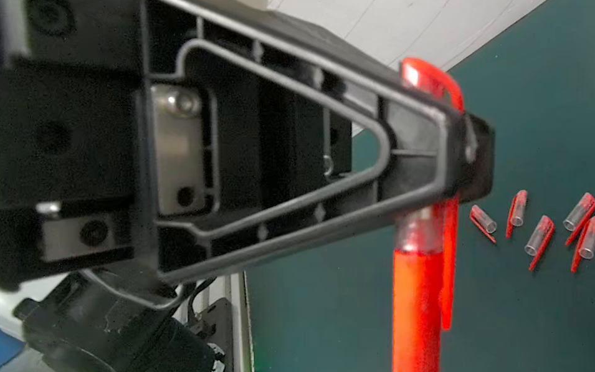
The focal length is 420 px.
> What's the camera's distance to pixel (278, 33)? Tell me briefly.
Somewhere near 4 inches.
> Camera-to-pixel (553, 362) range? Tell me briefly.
Around 9 inches.
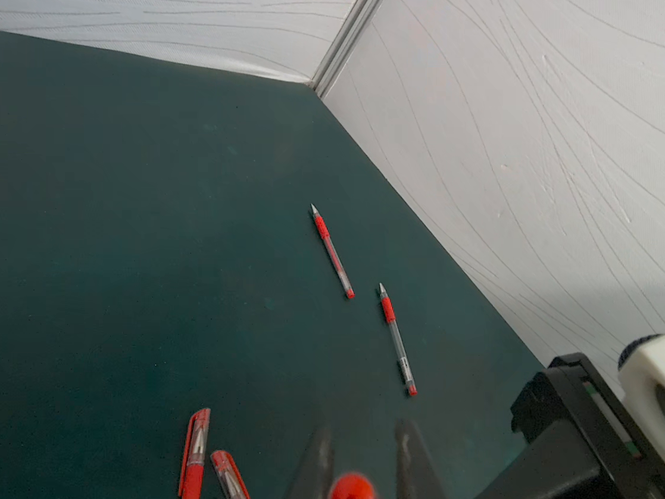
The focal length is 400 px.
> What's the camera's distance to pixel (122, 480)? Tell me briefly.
Somewhere near 10 inches.
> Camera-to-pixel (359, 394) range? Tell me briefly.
Around 15 inches.
